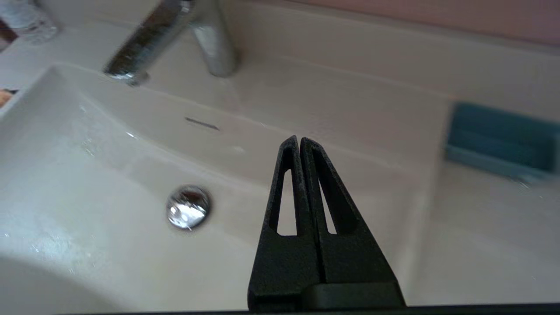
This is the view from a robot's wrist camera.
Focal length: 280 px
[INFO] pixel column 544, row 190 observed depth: 32.0 centimeters
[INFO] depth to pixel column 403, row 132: 31.6 centimeters
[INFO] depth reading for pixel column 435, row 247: 31.6 centimeters
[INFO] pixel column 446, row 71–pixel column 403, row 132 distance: 8.0 centimeters
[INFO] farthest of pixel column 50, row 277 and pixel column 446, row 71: pixel column 50, row 277
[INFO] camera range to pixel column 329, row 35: 33.4 centimeters
